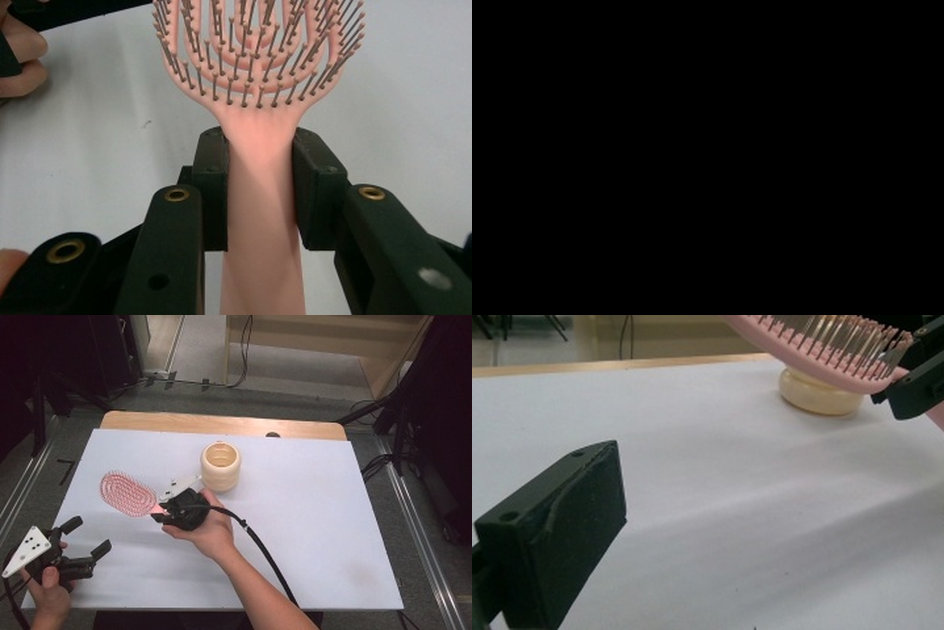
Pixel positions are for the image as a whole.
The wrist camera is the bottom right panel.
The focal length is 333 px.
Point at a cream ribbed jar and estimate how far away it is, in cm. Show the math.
Position in the image: (817, 393)
Endpoints: (779, 382), (855, 411)
Apparent span = √((855 - 779)² + (411 - 382)²) = 81 px
Actual span ≈ 9.5 cm
Distance from the camera = focal length · actual span / apparent span = 333 · 9.5 / 81 = 39.1 cm
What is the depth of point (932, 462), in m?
0.317
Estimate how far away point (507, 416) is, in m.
0.287
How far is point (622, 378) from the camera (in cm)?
39.7
